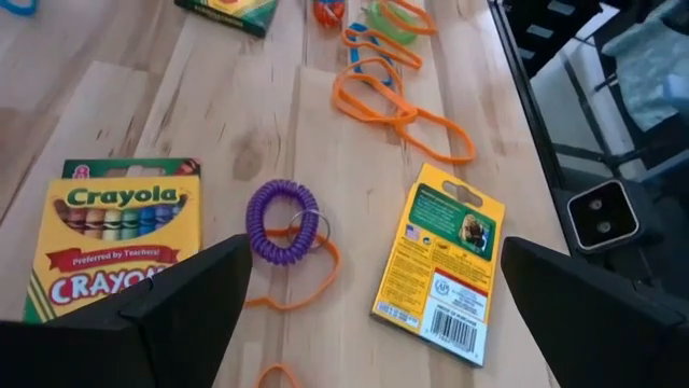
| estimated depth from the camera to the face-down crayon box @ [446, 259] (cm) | 22.7 |
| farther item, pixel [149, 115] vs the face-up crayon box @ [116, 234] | pixel [149, 115] |
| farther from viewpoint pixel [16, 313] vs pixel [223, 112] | pixel [223, 112] |
